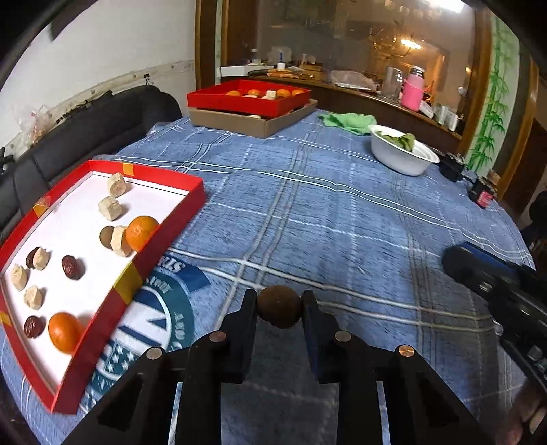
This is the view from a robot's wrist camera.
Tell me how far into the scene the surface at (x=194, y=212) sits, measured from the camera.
20.2 centimeters
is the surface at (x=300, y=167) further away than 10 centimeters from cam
yes
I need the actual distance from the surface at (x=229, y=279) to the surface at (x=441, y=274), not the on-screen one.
21.2 centimeters
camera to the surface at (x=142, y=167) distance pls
21.8 centimeters
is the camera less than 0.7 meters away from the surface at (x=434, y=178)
yes
